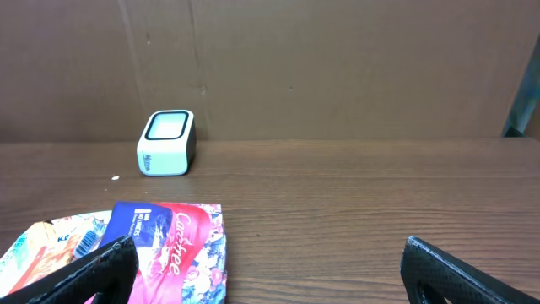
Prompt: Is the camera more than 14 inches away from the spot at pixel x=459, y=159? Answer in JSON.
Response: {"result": true}

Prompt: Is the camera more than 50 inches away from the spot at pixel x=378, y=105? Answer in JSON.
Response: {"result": false}

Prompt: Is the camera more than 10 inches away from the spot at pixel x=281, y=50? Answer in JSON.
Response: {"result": true}

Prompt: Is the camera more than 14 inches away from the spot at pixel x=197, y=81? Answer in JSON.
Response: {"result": true}

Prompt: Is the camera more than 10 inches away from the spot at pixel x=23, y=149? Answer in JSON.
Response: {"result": true}

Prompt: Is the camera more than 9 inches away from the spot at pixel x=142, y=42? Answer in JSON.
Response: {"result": true}

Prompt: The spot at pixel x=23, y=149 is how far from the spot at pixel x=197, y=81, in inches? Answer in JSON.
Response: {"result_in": 17.9}

